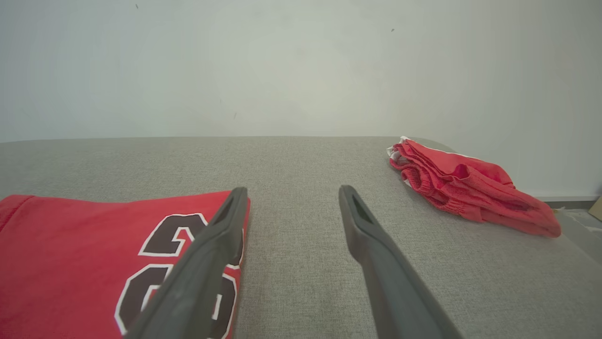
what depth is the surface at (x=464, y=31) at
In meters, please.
0.52m
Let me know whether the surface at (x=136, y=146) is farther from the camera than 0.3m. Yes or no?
yes
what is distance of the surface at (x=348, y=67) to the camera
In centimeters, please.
56cm
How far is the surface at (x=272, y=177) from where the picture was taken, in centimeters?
31cm
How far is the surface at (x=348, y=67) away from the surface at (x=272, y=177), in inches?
16in
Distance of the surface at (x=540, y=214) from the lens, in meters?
0.23m
